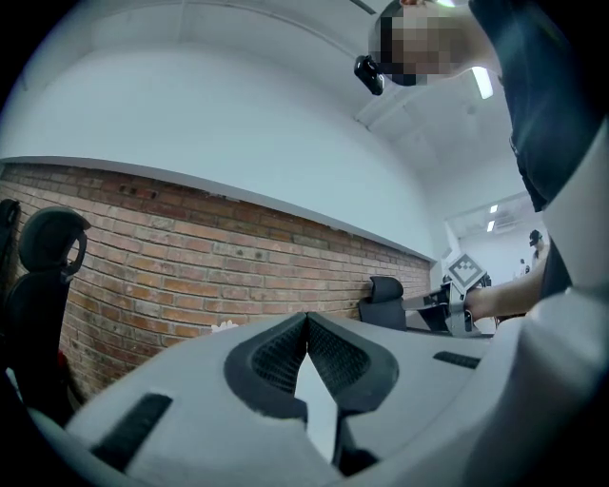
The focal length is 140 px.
> Nearer to camera: the surface at (399, 127), or the surface at (262, 220)?
The surface at (262, 220).
> Nearer to camera: the surface at (373, 199), or the surface at (254, 296)?
The surface at (254, 296).
> Nearer to camera: the surface at (370, 185), or the surface at (430, 207)?
The surface at (370, 185).
> In this photo, does the surface at (260, 133) lie less than 0.3 m from the point the shot was taken from? Return a boolean.
False
> Could you work out the distance between the surface at (254, 296) and the surface at (430, 207)? Answer in m.
I get 2.919 m.
> distance from the surface at (373, 199) to the surface at (399, 127)? Answer in m.
Around 1.697 m.
> Distance between the surface at (260, 133) and the surface at (262, 220) please
Answer in m.
About 0.468 m, straight-line.
